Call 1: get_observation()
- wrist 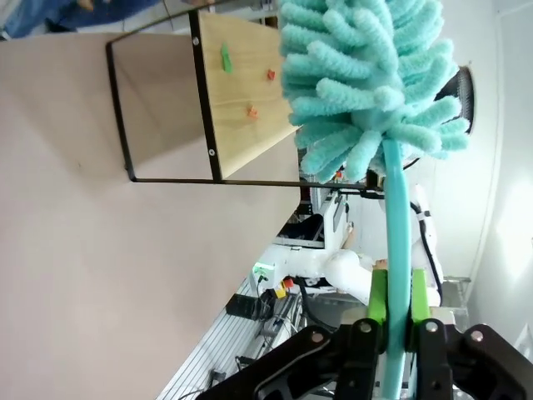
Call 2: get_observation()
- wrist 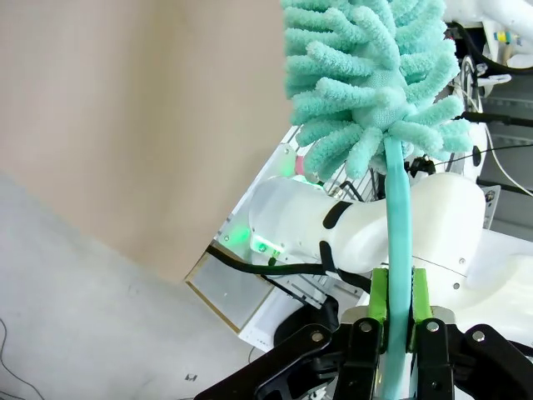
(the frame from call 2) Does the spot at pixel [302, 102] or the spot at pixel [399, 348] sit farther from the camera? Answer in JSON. {"estimate": "spot at pixel [302, 102]"}
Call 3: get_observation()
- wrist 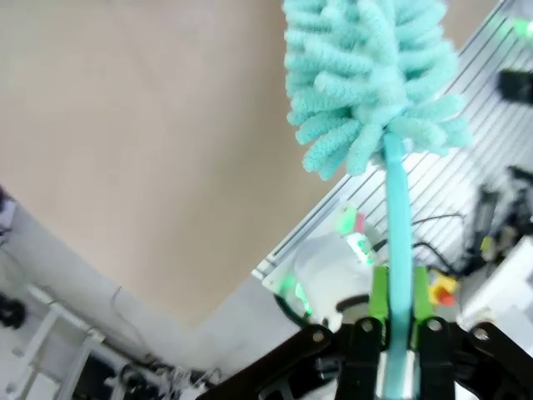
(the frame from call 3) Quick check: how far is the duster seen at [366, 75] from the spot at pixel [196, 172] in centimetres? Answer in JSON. {"estimate_cm": 27.8}
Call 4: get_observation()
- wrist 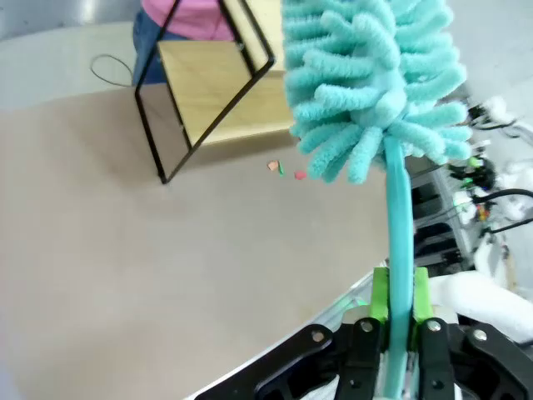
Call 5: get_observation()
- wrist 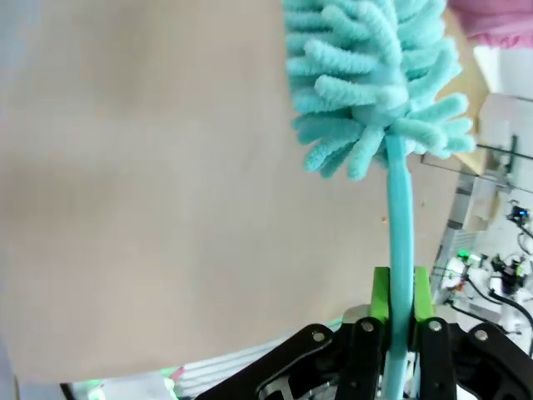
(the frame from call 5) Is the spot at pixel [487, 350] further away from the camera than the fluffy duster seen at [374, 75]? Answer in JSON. {"estimate": false}
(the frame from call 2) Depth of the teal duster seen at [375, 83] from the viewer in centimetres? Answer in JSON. {"estimate_cm": 12.1}
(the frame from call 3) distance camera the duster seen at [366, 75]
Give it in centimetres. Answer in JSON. {"estimate_cm": 11.7}
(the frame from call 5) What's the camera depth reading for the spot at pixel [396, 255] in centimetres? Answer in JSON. {"estimate_cm": 11.7}
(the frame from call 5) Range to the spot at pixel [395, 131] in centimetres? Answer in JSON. {"estimate_cm": 12.0}
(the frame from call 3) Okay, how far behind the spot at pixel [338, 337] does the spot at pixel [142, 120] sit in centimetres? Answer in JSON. {"estimate_cm": 20.6}
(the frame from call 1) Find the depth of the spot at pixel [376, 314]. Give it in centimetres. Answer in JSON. {"estimate_cm": 10.6}
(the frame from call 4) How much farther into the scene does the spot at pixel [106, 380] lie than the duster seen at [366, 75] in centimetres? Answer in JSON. {"estimate_cm": 28.4}
